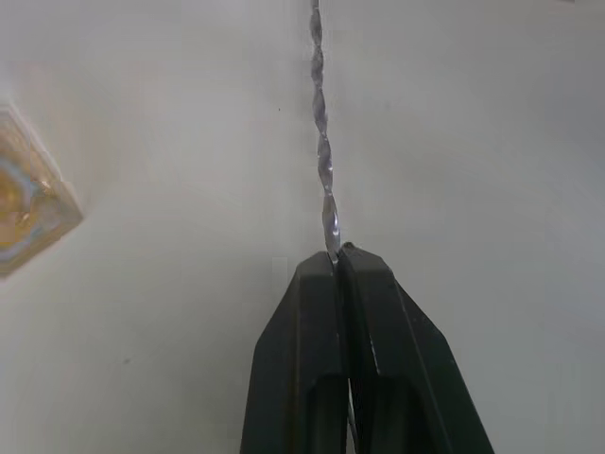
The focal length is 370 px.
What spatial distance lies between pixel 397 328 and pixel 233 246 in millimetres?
73

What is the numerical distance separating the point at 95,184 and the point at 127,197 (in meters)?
0.015

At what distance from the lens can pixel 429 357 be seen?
2.43 inches

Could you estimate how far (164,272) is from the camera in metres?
0.123

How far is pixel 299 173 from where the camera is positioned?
134mm

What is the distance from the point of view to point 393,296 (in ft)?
0.229

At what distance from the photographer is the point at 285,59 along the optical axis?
0.162 metres

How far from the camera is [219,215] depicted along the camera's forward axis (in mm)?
131

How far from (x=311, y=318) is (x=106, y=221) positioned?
10.2 centimetres

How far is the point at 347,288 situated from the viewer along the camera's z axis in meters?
0.076

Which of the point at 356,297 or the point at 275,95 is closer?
the point at 356,297

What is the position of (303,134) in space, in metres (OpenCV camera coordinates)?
(0.000, -0.034, 0.142)

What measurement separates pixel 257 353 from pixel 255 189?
0.078 meters

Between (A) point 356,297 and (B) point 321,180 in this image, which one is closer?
(A) point 356,297

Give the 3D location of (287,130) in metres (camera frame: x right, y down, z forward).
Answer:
(-0.006, -0.036, 0.144)

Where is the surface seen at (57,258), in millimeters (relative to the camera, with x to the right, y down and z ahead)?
(-86, 12, 129)

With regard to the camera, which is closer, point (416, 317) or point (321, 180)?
point (416, 317)

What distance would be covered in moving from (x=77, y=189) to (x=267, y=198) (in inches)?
2.93

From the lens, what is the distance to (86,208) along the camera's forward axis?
13.7 cm

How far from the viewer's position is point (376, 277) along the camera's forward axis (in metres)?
0.074
